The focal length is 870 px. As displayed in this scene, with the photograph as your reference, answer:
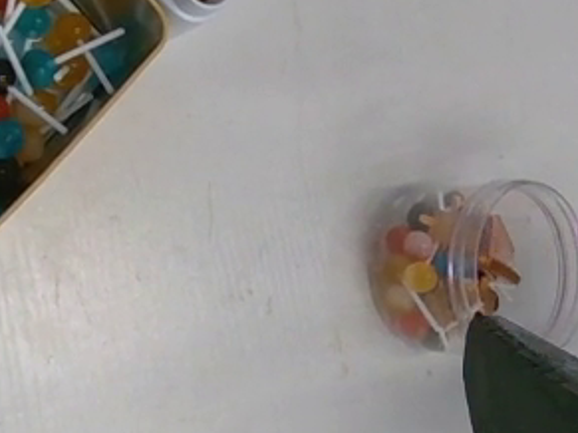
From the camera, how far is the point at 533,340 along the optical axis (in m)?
0.13

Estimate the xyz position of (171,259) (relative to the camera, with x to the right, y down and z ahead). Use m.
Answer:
(-0.049, 0.018, 0.357)

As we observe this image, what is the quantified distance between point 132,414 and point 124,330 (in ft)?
0.11

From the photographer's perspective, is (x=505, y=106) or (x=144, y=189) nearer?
(x=144, y=189)

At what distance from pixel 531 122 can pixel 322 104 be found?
0.15 meters

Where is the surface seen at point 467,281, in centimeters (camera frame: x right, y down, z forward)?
(8.0, 2.9, 40.0)

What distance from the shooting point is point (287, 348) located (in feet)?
1.28

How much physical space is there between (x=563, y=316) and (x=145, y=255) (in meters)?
0.26

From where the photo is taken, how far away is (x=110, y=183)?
34.4 centimetres

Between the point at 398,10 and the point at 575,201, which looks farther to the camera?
the point at 575,201

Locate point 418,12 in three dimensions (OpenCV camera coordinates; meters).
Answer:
(0.066, -0.105, 0.454)

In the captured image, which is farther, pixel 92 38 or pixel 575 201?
pixel 575 201

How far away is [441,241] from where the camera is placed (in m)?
0.41

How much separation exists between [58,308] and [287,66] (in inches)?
6.14

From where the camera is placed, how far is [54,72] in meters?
0.31

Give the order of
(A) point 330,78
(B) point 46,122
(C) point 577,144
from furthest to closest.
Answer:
1. (C) point 577,144
2. (A) point 330,78
3. (B) point 46,122

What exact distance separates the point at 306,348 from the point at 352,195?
0.08m

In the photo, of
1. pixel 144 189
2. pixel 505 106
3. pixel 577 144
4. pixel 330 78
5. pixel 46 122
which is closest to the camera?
pixel 46 122

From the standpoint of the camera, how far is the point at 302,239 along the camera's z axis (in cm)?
39.9

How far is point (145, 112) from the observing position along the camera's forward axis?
1.169 ft

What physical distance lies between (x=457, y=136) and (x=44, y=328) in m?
0.24

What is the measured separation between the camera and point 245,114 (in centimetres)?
38.6

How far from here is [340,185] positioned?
0.41 meters
